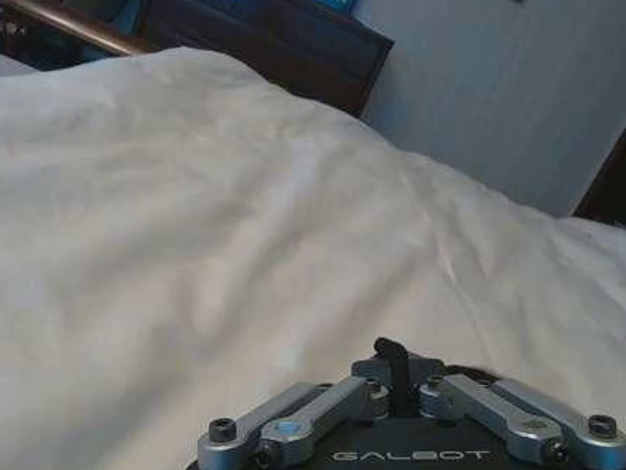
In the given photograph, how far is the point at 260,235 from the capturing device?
46.9 cm

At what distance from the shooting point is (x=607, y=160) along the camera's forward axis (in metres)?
3.33

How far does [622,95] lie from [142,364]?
3.67 meters

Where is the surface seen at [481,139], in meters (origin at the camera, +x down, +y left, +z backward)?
(-0.579, -1.017, -3.367)

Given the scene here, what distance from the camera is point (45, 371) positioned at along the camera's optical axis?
0.802ft

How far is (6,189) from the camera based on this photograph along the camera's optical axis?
1.141 ft

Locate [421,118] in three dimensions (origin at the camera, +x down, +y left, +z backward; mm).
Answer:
(-687, -648, -3333)

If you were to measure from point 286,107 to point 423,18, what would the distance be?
2.36 m

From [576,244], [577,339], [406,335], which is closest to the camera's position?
[406,335]

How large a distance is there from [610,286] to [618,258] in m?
0.26

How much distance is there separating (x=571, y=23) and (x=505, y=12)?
1.307 feet

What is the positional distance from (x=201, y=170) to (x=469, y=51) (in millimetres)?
3007

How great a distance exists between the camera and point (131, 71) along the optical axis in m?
0.76

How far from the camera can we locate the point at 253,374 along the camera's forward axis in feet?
1.01

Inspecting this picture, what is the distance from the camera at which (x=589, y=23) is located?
3.13 metres

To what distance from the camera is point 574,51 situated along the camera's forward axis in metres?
3.19

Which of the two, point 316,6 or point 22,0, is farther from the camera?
point 316,6

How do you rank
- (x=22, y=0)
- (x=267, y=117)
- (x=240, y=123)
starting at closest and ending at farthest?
(x=240, y=123) → (x=267, y=117) → (x=22, y=0)

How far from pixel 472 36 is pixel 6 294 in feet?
10.79

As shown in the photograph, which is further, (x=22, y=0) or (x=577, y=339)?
(x=22, y=0)

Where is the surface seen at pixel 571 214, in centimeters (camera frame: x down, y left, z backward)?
(-13.4, -165.9, -351.0)

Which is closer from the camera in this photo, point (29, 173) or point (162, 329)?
point (162, 329)

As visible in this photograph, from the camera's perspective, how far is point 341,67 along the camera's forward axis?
2.78m
